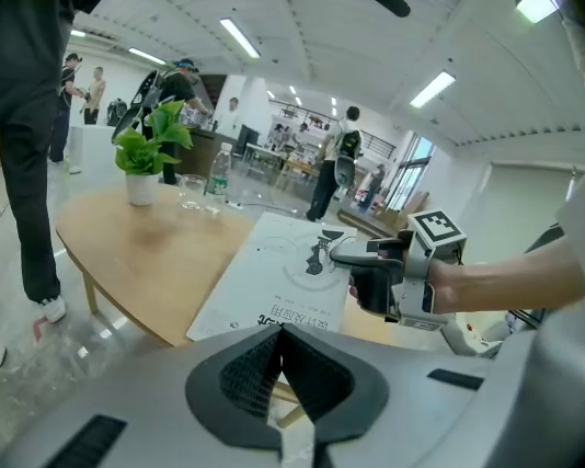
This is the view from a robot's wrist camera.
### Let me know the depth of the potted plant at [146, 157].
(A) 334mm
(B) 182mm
(A) 334mm

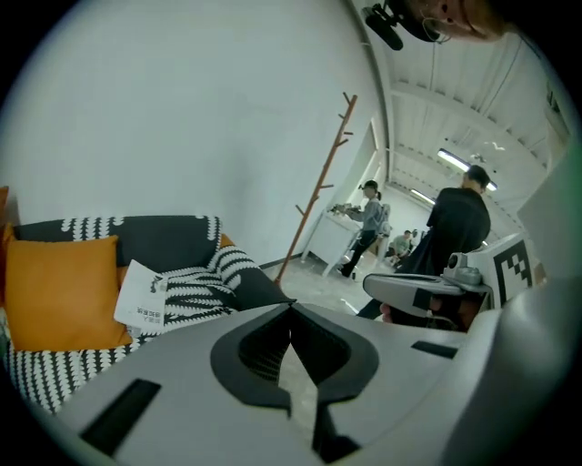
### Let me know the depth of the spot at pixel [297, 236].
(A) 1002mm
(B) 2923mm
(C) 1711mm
(A) 1002mm

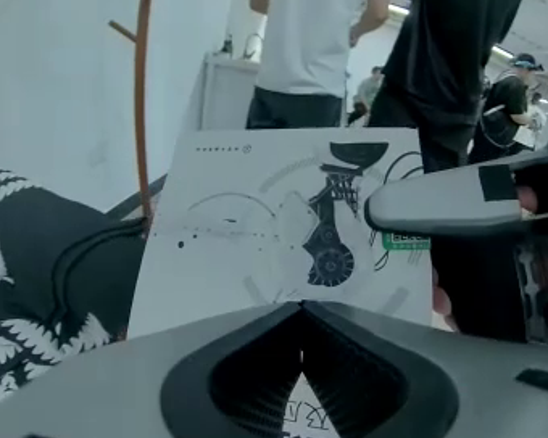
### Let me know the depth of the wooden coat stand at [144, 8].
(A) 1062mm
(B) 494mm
(B) 494mm

